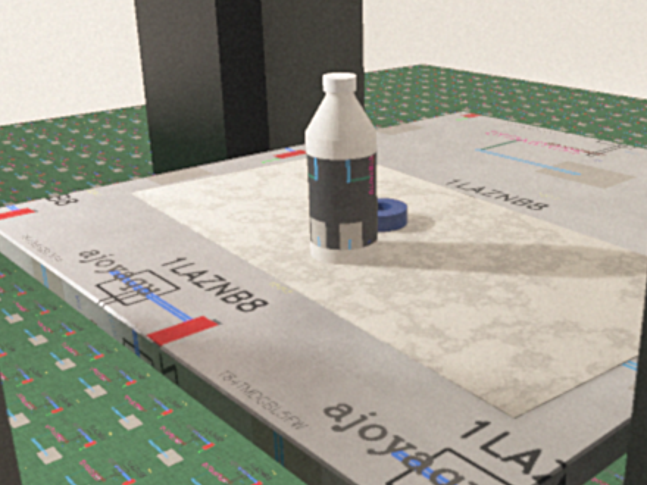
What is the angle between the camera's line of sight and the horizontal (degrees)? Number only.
21

